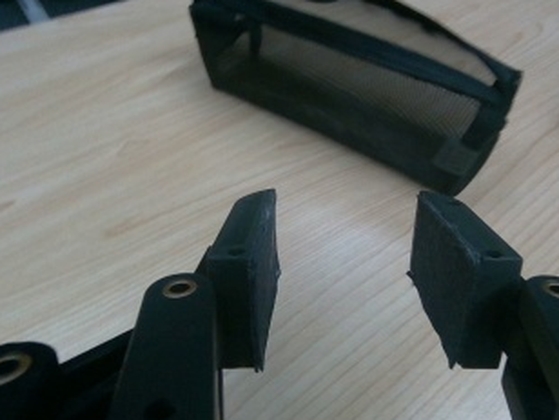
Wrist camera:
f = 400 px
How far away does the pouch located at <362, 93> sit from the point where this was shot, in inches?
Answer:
8.9 in
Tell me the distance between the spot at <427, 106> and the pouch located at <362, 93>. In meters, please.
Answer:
0.039 m
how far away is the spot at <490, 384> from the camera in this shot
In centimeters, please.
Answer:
17.2 cm
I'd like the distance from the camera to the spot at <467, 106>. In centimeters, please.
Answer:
19.5 cm
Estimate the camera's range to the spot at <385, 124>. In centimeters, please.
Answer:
22.7 cm
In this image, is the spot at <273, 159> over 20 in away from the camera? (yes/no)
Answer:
no
